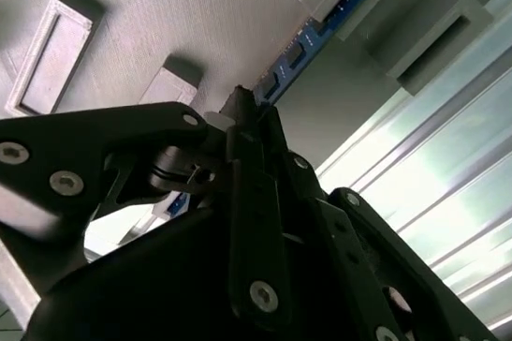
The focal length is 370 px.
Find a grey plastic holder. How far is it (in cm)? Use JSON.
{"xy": [437, 30], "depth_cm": 12.6}
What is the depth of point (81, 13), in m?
0.138
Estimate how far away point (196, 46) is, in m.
0.154
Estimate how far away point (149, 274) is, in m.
0.065
